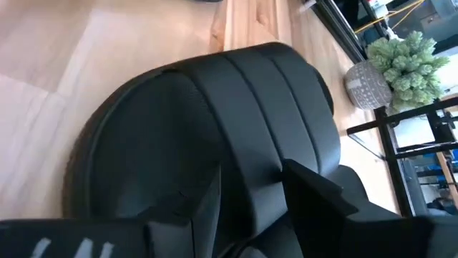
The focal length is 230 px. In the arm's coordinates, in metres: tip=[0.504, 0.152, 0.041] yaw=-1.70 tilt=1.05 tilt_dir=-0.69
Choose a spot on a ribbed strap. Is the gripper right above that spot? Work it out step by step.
Ribbed strap: pixel (265, 115)
Going straight down, the gripper lands at: (255, 169)
Gap right in the image ~ -0.005 m (measured parallel to the ground, though from here the point appears right of the landing spot)
Gap up in the image ~ 0.023 m
Image right, in the arm's axes = (cos(yaw), sin(yaw)) = (cos(-1.70), sin(-1.70)) = (-0.129, -0.992)
Image up, in the arm's axes = (-sin(yaw), cos(yaw)) = (0.992, -0.129)
Move = gap right * image right + gap up * image up = -0.005 * (-0.129, -0.992) + 0.023 * (0.992, -0.129) = (0.023, 0.002) m
Target = tip + move = (0.504, 0.152) + (0.023, 0.002) = (0.527, 0.154) m
Length of the move = sqrt(0.023**2 + 0.002**2) = 0.023 m
Lined up (within 0.02 m)? 0.023 >= 0.02, so no
